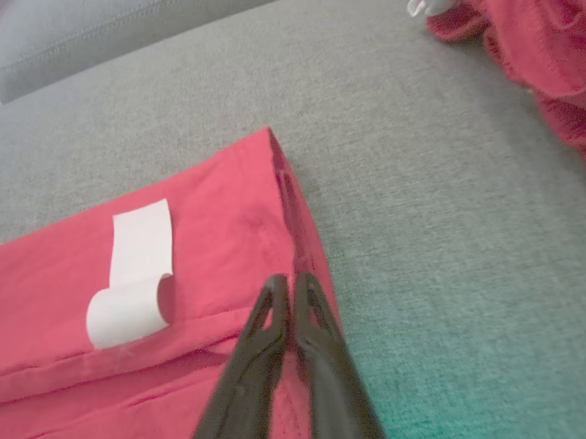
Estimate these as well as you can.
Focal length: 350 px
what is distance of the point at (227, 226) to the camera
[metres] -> approximately 0.130 meters
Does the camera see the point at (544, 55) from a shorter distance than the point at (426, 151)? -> yes
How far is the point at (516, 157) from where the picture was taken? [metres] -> approximately 0.143 meters
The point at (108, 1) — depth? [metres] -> approximately 0.446 meters
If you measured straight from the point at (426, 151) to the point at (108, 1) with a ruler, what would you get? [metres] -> approximately 0.475 meters
